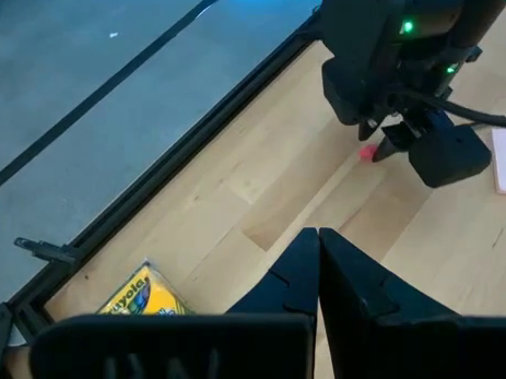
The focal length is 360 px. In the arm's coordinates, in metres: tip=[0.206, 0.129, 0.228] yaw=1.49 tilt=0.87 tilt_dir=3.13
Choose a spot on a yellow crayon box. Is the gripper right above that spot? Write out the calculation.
Yellow crayon box: at (140, 298)
Spot straight below the gripper: (321, 338)
Error right in the picture ≈ -0.165 m
Error up in the picture ≈ 0.033 m
Picture right, in the arm's axes = (cos(yaw), sin(yaw)) = (cos(1.49), sin(1.49)) = (0.081, 0.997)
Picture up, in the arm's axes = (-sin(yaw), cos(yaw)) = (-0.997, 0.081)
Move = error right × picture right + error up × picture up = -0.165 × (0.081, 0.997) + 0.033 × (-0.997, 0.081) = (-0.046, -0.162) m
New position = tip + move = (0.206, 0.129) + (-0.046, -0.162) = (0.160, -0.033) m
Distance to move = √((-0.046)² + (-0.162)²) = 0.168 m
Lined up (within 0.02 m)? 0.168 ≥ 0.02, so no
